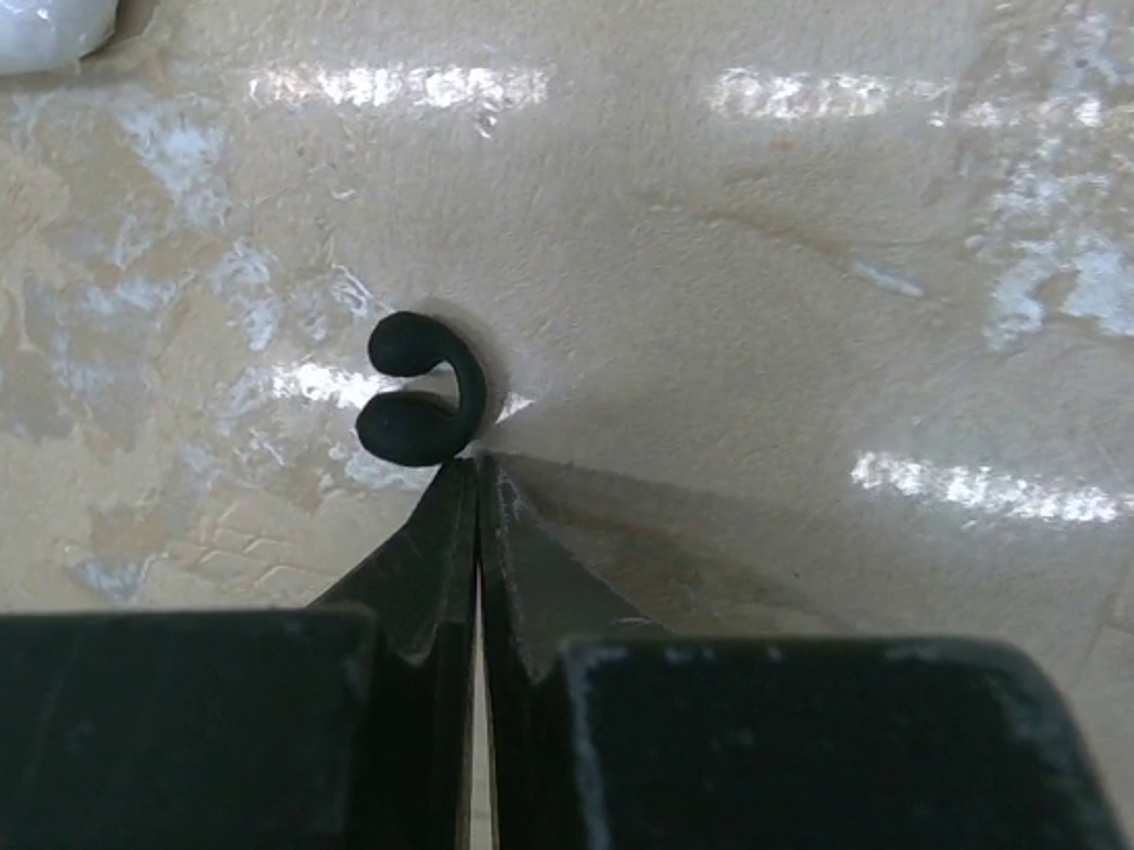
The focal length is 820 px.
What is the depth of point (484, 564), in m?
0.10
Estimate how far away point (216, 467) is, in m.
0.17
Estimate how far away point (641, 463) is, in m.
0.14
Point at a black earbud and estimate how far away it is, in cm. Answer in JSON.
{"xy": [403, 428], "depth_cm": 15.0}
